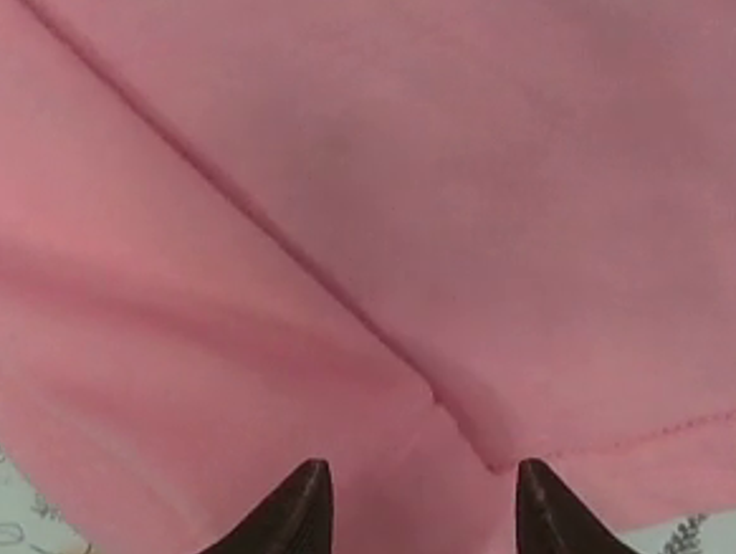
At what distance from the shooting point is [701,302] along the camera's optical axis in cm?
17.0

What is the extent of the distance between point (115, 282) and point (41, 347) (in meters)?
0.02

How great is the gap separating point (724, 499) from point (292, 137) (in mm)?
109

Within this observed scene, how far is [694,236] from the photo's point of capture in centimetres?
16.4

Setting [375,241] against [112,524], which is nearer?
[375,241]

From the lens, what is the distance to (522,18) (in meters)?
0.15

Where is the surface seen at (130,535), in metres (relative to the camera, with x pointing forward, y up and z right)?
(0.213, -0.055, -0.051)

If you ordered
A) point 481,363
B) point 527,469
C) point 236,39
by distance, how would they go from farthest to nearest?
point 481,363 > point 236,39 > point 527,469

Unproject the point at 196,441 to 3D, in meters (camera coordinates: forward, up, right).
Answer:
(0.184, -0.031, -0.032)

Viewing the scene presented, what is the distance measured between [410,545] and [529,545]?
0.07m

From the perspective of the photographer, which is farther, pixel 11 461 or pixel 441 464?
pixel 11 461

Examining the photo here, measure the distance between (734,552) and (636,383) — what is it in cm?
4.8

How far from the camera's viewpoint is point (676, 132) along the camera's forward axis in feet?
0.51

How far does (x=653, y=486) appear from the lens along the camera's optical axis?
19.1cm

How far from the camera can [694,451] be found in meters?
0.18

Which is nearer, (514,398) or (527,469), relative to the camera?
(527,469)

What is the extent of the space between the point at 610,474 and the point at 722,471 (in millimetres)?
21

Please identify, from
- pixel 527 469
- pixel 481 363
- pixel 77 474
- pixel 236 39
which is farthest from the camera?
pixel 77 474

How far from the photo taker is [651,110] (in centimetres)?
15.5

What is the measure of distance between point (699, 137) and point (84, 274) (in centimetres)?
10.9

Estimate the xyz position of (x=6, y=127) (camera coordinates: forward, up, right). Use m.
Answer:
(0.174, 0.025, -0.061)

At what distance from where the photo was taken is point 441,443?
187 mm

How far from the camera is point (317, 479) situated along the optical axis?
0.441 ft
